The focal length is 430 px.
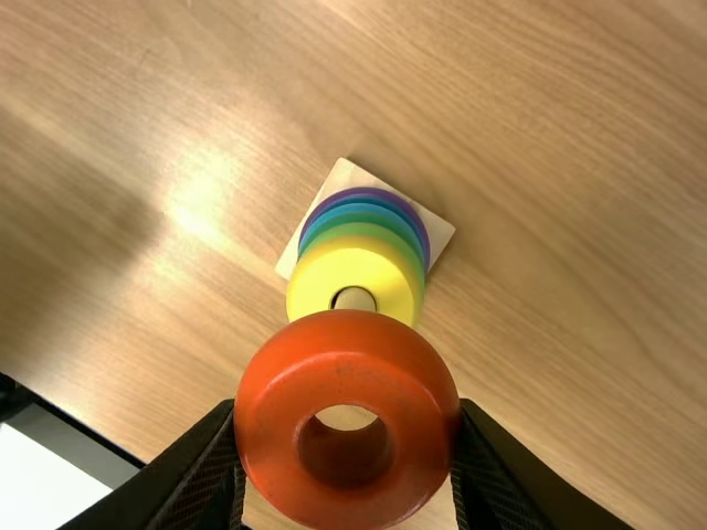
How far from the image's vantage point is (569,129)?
0.265 meters

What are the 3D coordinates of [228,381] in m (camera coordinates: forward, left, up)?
(0.311, 0.086, -0.083)

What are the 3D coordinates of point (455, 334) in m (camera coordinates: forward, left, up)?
(0.296, -0.075, -0.046)

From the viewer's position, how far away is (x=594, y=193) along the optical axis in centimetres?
27.2

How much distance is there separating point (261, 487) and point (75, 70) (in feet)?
0.975

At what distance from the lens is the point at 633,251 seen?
27.8 cm

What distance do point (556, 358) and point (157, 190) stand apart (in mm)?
295

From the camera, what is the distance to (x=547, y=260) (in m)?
0.282

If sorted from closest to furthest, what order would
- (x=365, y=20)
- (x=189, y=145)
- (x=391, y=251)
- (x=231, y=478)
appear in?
(x=231, y=478) < (x=391, y=251) < (x=365, y=20) < (x=189, y=145)

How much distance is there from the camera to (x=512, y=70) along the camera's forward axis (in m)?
0.260

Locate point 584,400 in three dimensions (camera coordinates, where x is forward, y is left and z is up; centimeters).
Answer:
(30.1, -16.9, -9.5)

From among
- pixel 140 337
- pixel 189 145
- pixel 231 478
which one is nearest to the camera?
pixel 231 478

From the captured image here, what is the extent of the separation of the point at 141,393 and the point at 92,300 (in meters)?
0.077

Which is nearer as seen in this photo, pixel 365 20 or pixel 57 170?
pixel 365 20

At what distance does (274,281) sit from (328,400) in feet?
0.706

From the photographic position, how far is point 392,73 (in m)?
0.264

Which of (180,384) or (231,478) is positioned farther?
(180,384)

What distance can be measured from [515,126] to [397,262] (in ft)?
0.562

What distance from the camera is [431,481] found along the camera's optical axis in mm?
87

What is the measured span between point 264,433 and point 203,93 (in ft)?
0.811

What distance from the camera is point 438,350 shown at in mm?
299

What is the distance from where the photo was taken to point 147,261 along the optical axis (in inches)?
11.64

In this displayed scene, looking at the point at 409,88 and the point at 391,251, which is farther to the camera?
the point at 409,88
